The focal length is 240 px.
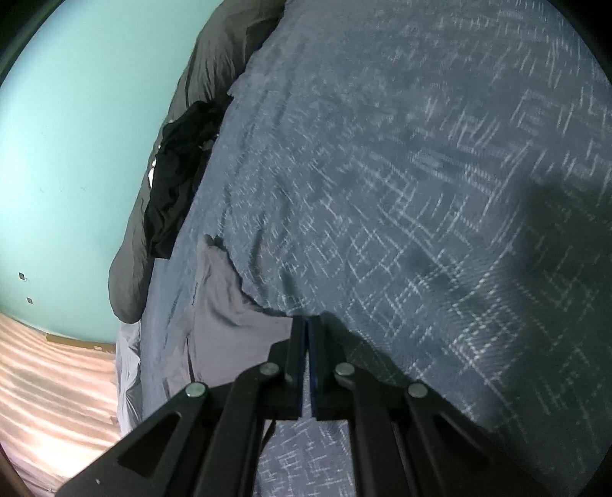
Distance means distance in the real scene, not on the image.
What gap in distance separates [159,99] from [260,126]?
94.5 centimetres

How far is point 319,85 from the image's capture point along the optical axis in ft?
0.60

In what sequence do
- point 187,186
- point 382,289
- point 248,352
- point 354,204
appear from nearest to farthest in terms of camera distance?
point 382,289
point 354,204
point 248,352
point 187,186

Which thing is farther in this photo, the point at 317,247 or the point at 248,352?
the point at 248,352

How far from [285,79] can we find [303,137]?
0.17 meters

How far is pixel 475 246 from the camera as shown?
0.07 meters

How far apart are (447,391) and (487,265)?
0.146 feet

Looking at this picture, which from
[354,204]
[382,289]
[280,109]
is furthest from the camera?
[280,109]

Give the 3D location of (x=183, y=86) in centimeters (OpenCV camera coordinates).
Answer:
(-45.6, -66.3, 60.9)

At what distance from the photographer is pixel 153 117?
76.6 cm

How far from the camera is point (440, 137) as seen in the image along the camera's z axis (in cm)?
8.2

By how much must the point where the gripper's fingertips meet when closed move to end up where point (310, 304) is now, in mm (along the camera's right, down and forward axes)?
(2, -12, 7)

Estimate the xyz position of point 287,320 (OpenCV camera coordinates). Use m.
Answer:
(-0.012, 0.036, 0.146)

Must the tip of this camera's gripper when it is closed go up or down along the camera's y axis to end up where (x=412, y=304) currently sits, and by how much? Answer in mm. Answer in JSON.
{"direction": "up", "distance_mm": 21}

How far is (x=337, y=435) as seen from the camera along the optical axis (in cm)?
9.2

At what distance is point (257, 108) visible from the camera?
31.1cm

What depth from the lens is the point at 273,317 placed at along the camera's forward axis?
6.18 inches

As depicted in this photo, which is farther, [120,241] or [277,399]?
[120,241]

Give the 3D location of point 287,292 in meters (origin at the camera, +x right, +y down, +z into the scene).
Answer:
(-0.012, 0.019, 0.156)

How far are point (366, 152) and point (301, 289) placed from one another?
92mm

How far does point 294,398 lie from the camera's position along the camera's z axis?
0.222 feet

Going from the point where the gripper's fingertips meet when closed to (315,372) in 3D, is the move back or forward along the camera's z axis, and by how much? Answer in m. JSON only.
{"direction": "back", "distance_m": 0.050}

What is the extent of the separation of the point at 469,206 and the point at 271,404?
0.10 m

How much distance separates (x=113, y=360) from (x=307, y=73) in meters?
2.37

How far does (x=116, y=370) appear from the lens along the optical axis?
3.901ft

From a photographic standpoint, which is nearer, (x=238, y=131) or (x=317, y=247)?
(x=317, y=247)

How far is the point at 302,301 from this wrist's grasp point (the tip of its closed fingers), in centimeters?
1.9
